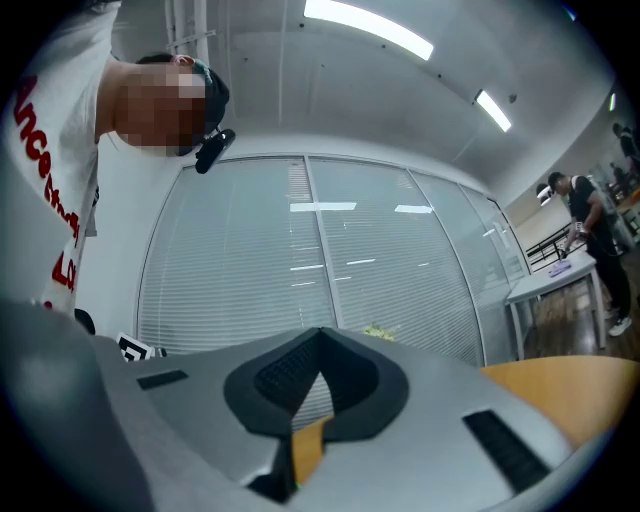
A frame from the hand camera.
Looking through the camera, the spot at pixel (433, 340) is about 0.646 metres away.
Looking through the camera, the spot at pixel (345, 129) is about 1.437 metres away.
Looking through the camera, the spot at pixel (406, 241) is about 0.887 metres away.
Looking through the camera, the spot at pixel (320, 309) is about 0.641 metres away.
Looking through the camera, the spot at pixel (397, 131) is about 1.784 metres away.
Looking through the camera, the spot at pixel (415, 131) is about 1.787 metres away.
